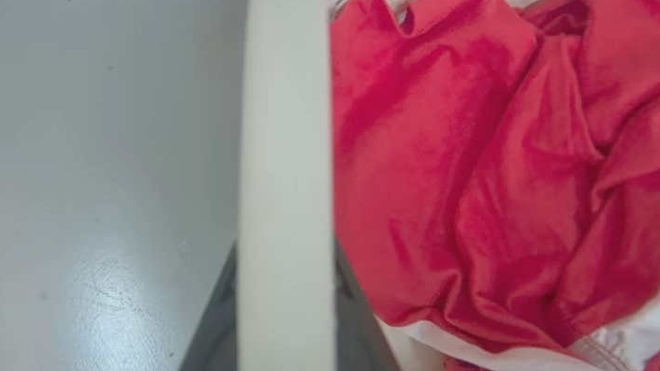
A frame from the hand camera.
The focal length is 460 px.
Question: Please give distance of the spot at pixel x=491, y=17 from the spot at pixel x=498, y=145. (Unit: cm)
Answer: I get 5.5 cm.

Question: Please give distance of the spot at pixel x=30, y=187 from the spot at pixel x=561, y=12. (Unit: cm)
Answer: I get 36.4 cm.

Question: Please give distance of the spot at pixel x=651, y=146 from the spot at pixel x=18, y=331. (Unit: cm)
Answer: I get 40.3 cm.

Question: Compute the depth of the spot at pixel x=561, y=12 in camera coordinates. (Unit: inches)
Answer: 8.2 in, roughly.

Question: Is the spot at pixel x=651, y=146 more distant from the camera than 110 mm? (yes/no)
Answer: yes

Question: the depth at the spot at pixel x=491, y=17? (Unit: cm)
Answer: Close to 19.7 cm.

